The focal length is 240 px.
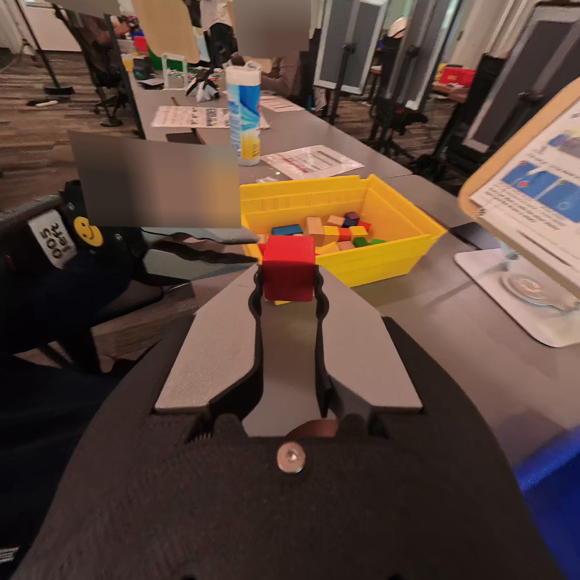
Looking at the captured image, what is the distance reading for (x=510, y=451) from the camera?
0.902ft

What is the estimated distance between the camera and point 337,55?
1.084m

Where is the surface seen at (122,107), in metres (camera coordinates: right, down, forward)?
(-2.384, -2.598, 3.457)

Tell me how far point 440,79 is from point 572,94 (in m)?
2.885

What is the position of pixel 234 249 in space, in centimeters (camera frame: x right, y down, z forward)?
(-10.6, -7.6, 46.4)

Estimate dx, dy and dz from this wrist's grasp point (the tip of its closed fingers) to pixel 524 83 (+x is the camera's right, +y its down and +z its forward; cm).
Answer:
(62.0, -53.1, 49.0)

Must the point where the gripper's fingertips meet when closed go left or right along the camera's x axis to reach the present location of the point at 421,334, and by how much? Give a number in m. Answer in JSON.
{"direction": "right", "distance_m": 0.201}

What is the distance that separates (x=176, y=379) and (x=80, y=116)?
4616 mm

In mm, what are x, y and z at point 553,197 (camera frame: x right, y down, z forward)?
(373, -132, 345)

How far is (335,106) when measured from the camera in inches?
46.59

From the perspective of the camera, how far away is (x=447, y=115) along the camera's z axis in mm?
4322

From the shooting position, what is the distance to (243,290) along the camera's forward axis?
0.356 ft

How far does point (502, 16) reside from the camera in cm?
482.7

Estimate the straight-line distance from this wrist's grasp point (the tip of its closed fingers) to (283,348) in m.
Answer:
0.207

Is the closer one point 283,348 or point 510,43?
point 283,348

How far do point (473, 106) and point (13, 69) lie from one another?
701.4 centimetres

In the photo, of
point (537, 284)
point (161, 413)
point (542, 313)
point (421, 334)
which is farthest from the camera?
point (537, 284)

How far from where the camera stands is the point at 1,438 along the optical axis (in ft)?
0.726

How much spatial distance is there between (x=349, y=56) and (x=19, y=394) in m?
1.509

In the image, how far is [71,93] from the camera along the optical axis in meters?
3.680

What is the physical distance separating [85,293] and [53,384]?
0.117 meters

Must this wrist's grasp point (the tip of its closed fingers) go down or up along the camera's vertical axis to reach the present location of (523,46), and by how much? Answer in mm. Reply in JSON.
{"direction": "up", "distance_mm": 615}

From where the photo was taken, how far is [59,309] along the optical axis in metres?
0.327

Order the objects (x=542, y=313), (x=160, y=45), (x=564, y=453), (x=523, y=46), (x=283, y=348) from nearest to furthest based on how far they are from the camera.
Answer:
(x=564, y=453) → (x=283, y=348) → (x=542, y=313) → (x=523, y=46) → (x=160, y=45)

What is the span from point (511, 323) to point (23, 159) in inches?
140.67

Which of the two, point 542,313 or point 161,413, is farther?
point 542,313

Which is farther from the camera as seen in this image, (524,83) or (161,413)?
(524,83)
